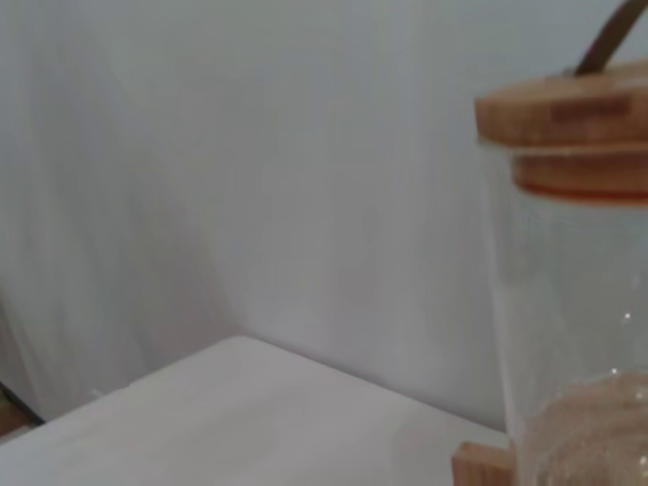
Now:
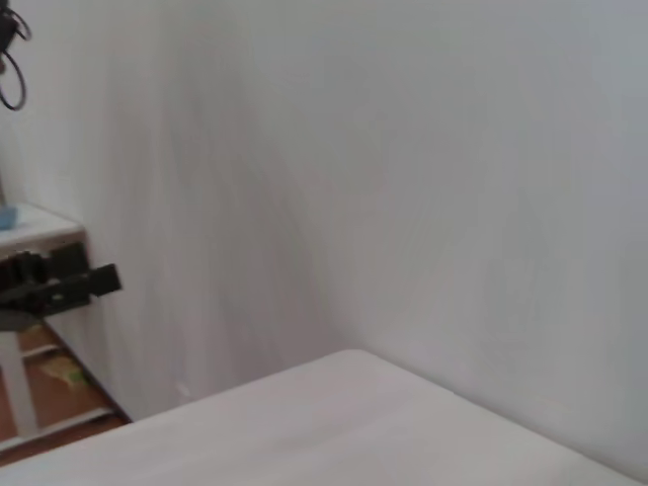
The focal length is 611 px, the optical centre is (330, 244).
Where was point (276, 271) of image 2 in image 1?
[161, 270]
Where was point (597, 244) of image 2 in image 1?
[406, 216]
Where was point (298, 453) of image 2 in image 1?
[172, 441]
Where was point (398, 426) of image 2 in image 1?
[267, 401]
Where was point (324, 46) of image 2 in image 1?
[164, 49]
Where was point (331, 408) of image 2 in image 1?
[208, 394]
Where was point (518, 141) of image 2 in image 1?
[334, 129]
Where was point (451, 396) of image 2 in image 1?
[318, 366]
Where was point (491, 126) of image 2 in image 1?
[311, 117]
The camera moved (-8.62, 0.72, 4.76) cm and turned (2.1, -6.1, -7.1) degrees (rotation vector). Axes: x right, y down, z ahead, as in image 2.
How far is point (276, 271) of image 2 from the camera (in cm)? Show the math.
Same point in image 1: (161, 270)
Lens distortion: small
Without the rotation = (161, 270) rotated by (-2.1, 6.1, 7.1) degrees = (226, 275)
Shift in x = 226 - 276 = -50 px
Pixels from centre = 226 - 330 = -104 px
Depth = (focal length * move right - pixels from centre * move ahead) / shift = (611 * (-8.62) - (-104) * 4.76) / (-50) = (-5266.82 - (-495.04)) / (-50) = -4771.78 / (-50) = 95.4 cm
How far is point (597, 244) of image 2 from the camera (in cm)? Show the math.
Same point in image 1: (406, 216)
Lens distortion: small
Without the rotation = (406, 216) rotated by (-2.1, 6.1, 7.1) degrees = (475, 252)
Shift in x = 475 - 597 = -122 px
Pixels from centre = 475 - 330 = 145 px
Depth = (focal length * move right - pixels from centre * move ahead) / shift = (611 * (-8.62) - 145 * 4.76) / (-122) = (-5266.82 - 690.2) / (-122) = -5957.02 / (-122) = 48.8 cm
